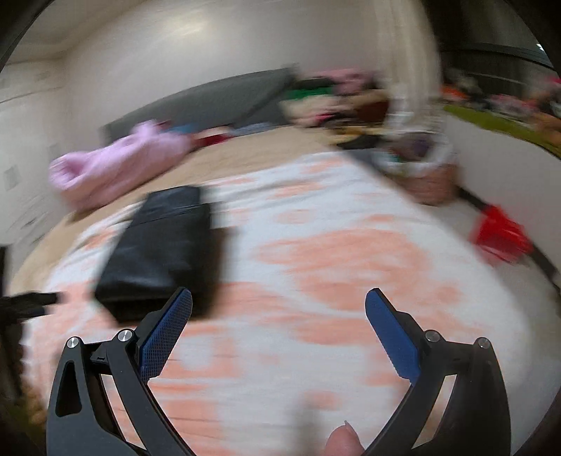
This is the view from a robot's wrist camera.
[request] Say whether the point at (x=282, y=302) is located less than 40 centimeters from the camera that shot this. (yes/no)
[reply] yes
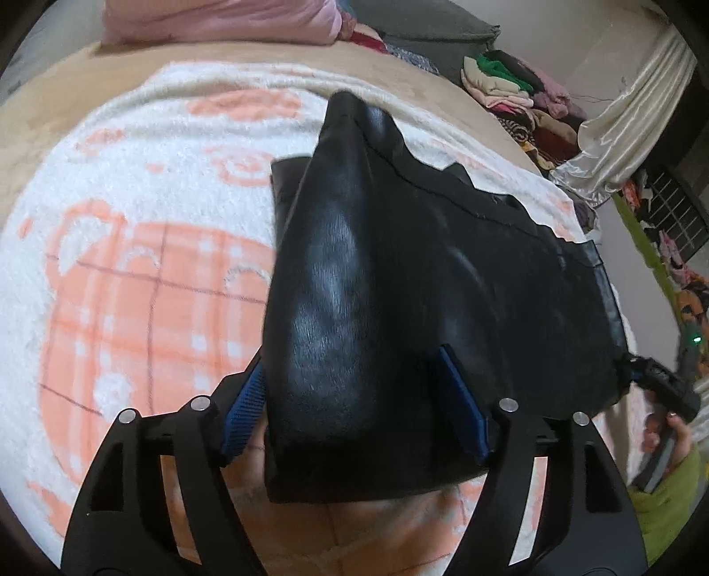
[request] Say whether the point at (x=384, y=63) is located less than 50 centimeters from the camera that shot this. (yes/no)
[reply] no
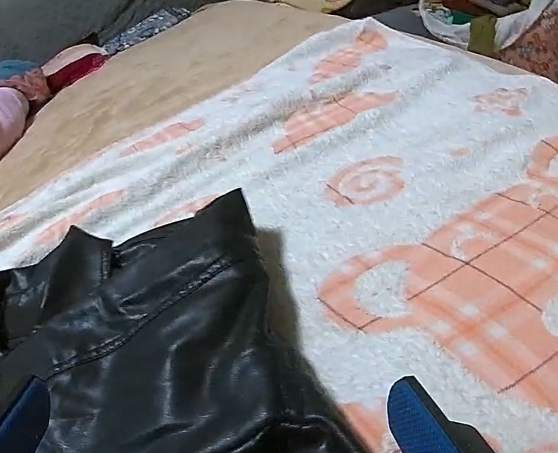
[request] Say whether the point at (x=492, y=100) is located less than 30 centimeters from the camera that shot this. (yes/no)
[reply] no
